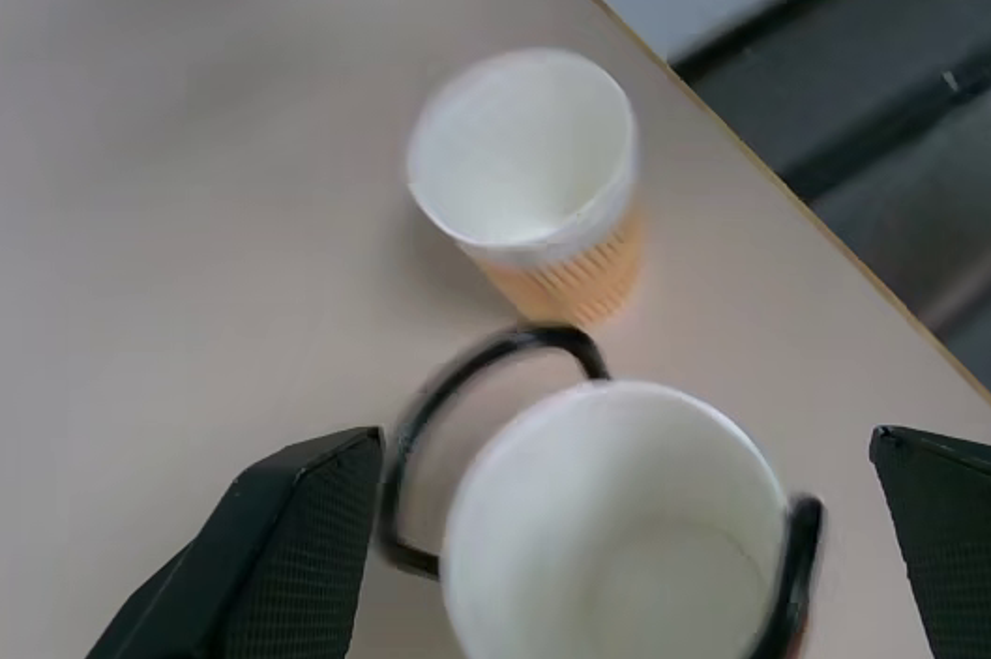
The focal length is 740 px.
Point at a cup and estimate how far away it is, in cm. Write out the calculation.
Pixel: (523, 148)
Opposite edges: (455, 79), (638, 269)
Apparent size = sqrt((638 - 455)**2 + (269 - 79)**2) = 264 px
Actual size ~ 9.2 cm
Depth = focal length * actual size / apparent size = 740 * 9.2 / 264 = 25.8 cm
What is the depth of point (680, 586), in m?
0.244
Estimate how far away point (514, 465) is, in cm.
18.2
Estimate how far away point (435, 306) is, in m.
0.308
